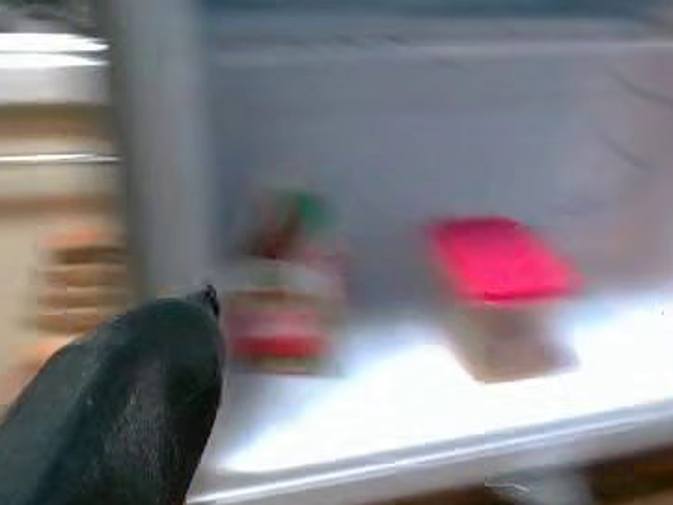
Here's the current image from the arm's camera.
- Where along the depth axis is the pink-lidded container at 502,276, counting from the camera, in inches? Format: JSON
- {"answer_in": 16.7}
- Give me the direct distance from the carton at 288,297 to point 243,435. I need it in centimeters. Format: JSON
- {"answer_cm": 8.2}
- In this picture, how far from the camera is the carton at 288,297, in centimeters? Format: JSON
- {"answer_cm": 44.1}
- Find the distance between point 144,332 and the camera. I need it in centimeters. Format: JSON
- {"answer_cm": 8.2}
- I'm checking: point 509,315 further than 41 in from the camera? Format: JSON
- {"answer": false}
